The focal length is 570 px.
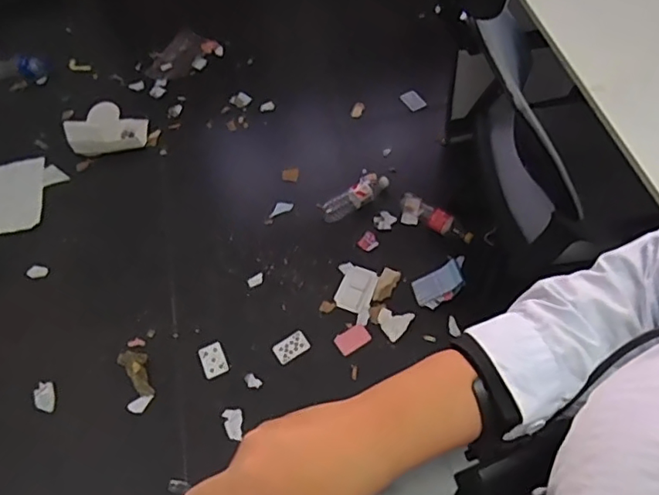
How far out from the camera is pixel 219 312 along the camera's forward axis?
1484 mm

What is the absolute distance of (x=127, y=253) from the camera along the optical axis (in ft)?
5.19

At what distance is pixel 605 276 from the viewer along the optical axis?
34.7cm

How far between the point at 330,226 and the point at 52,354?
2.535ft

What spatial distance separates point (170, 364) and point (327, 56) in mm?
1117

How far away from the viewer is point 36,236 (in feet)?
5.37

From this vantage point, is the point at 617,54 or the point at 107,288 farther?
the point at 107,288

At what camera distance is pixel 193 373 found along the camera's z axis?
1395 millimetres

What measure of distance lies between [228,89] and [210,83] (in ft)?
0.20

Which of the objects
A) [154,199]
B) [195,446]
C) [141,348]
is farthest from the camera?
[154,199]

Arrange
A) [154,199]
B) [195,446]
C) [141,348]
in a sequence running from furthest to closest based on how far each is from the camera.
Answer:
[154,199], [141,348], [195,446]

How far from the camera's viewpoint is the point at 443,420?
32.8 centimetres

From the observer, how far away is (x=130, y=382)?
139.0cm

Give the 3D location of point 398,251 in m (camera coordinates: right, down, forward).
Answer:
(0.186, 0.011, 1.532)

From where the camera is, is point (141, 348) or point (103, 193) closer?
point (141, 348)

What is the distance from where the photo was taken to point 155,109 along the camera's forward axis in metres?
1.88

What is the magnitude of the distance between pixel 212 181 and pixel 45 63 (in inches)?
31.52

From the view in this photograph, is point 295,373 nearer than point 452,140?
Yes

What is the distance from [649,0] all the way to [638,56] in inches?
5.46

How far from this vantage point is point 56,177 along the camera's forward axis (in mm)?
1751

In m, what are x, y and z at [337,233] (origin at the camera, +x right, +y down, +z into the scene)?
(0.024, -0.037, 1.575)

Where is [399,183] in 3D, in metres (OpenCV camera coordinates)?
(0.199, -0.182, 1.625)

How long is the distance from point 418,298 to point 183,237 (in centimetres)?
66.6
